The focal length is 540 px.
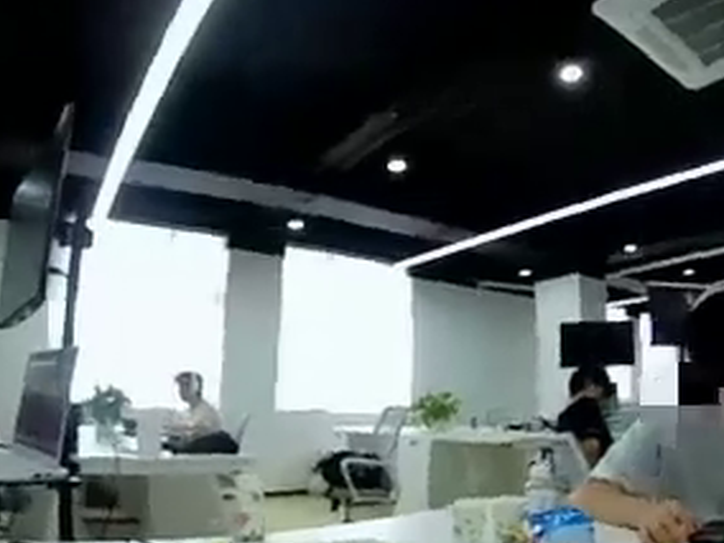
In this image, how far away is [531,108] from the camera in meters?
3.266

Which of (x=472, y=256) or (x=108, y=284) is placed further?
(x=472, y=256)

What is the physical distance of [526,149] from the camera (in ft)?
12.367

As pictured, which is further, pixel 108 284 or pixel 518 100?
pixel 108 284

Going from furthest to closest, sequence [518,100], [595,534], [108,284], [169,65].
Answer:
[108,284], [518,100], [169,65], [595,534]

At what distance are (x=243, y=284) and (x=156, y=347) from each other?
103.0 centimetres

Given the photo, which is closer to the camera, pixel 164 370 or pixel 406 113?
pixel 406 113

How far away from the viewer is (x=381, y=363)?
5.357m

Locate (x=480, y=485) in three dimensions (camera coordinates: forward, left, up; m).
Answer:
(3.378, -0.810, -1.439)

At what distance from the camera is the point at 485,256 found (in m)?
5.499

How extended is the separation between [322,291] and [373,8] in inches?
126.87

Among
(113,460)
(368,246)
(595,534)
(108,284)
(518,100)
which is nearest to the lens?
(595,534)

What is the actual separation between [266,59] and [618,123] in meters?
2.316

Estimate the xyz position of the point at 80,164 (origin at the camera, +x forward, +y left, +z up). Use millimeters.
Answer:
(3584, 2093, 841)

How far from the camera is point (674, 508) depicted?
74.1cm

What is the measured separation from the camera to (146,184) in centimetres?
429.8

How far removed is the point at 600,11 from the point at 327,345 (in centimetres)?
394.4

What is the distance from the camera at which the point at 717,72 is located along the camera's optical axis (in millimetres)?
2160

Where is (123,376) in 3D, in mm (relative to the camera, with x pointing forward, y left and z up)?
(4174, 2019, -852)

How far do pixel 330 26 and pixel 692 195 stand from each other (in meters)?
3.400

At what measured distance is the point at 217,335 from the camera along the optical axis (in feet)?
15.411

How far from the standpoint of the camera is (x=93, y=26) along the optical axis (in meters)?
2.447

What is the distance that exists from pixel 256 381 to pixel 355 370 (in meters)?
1.014
